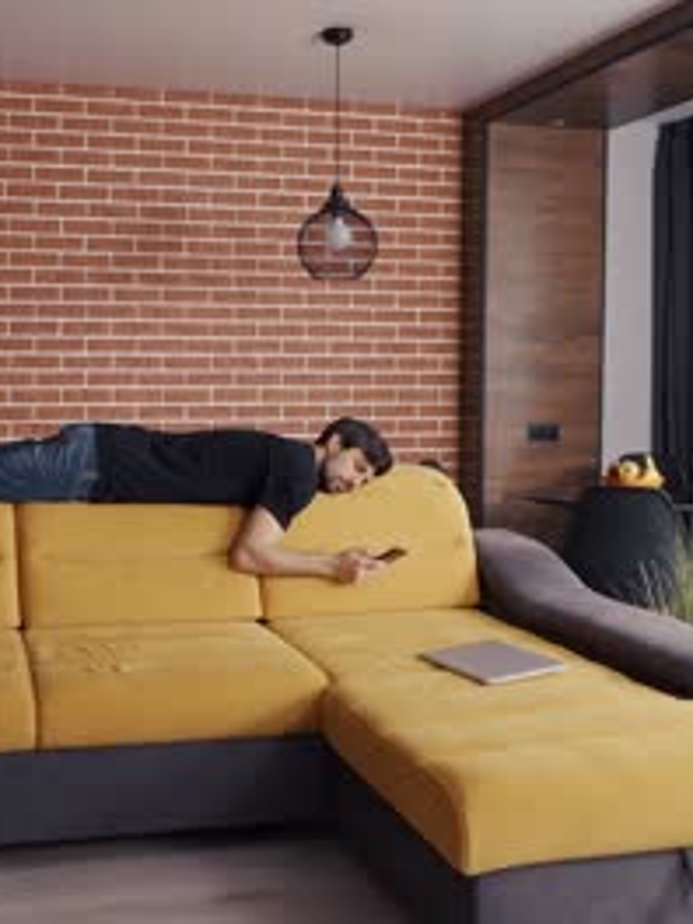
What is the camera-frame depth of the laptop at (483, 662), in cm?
277.5
